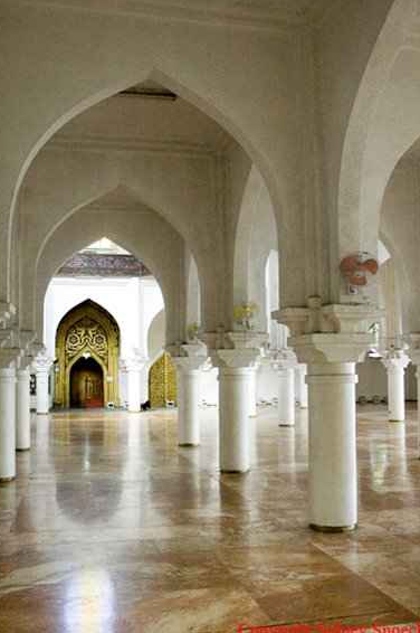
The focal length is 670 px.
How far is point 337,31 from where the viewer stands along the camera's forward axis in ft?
22.0

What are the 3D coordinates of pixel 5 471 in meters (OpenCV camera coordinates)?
(-3.06, 2.31, 10.03)

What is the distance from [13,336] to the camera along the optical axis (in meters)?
10.2

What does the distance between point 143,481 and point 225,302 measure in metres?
3.04

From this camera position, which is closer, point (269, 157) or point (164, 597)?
point (164, 597)

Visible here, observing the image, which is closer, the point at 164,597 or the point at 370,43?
the point at 164,597

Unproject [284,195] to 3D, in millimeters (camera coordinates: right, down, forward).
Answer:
(797, -1301, 7185)

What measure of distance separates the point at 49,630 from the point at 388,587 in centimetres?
250

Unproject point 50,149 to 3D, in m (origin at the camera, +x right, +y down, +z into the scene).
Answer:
(-2.57, -2.70, 10.80)

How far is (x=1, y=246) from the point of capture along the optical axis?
6.36 metres

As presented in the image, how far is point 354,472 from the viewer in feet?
22.5

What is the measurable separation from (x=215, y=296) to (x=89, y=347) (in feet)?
62.9

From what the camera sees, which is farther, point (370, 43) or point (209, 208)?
point (209, 208)

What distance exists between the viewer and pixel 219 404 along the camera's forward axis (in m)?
10.8

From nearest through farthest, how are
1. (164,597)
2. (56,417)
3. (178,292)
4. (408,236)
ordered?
1. (164,597)
2. (408,236)
3. (178,292)
4. (56,417)

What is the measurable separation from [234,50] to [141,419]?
1659 cm

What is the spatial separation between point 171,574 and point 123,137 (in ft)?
23.5

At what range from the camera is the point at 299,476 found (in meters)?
10.3

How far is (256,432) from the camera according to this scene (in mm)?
17668

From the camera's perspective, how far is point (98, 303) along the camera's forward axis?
27.1 m

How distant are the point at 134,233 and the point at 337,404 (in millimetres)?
8812

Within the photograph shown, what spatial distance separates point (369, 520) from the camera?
7.32 meters

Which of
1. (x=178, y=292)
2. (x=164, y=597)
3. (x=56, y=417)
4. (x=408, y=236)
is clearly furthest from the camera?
(x=56, y=417)
